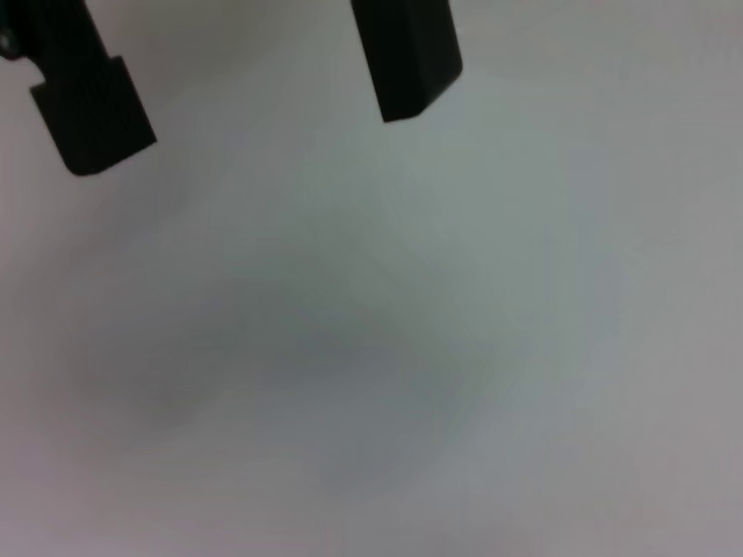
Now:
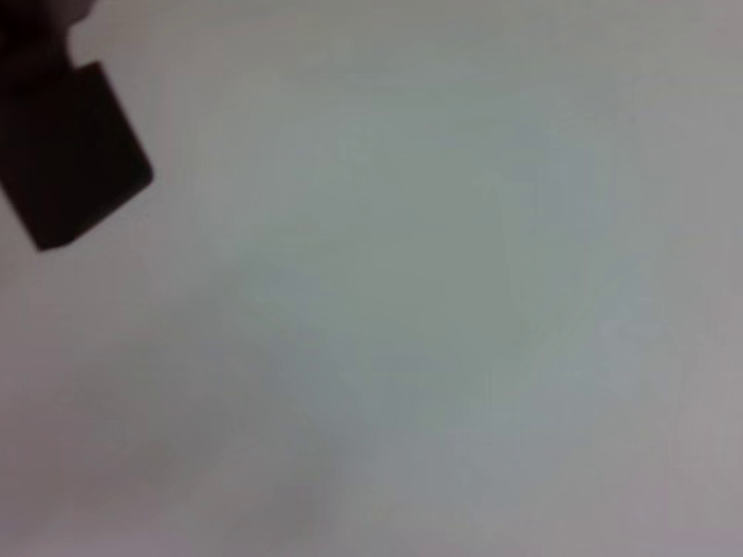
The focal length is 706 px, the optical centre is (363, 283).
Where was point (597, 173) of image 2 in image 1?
[736, 178]
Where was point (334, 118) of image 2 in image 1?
[477, 90]
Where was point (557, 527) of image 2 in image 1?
[644, 524]
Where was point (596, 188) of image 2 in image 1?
[732, 193]
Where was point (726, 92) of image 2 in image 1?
out of view
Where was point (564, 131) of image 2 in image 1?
[708, 132]
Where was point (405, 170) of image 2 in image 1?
[540, 149]
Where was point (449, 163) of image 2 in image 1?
[586, 148]
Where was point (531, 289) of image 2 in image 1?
[651, 284]
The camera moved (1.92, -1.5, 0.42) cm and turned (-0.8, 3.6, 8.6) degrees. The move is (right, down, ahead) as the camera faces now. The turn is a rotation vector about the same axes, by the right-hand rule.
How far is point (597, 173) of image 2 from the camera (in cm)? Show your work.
In image 1: (736, 178)
Lens distortion: small
With the camera's turn undone = (736, 178) rotated by (0.8, -3.6, -8.6) degrees = (662, 121)
Parallax in x = 662 − 597 = 65 px
Pixels from centre = 662 − 363 = 299 px
Depth = (focal length × move right − pixels from centre × move ahead) ÷ parallax = (706 × 1.92 − 299 × 0.42) ÷ 65 = (1355.52 − 125.58) ÷ 65 = 1229.94 ÷ 65 = 18.9 cm
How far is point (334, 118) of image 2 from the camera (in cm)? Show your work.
In image 1: (477, 90)
Lens distortion: small
With the camera's turn undone = (477, 90) rotated by (0.8, -3.6, -8.6) degrees = (402, 69)
Parallax in x = 402 − 334 = 68 px
Pixels from centre = 402 − 363 = 39 px
Depth = (focal length × move right − pixels from centre × move ahead) ÷ parallax = (706 × 1.92 − 39 × 0.42) ÷ 68 = (1355.52 − 16.38) ÷ 68 = 1339.14 ÷ 68 = 19.7 cm
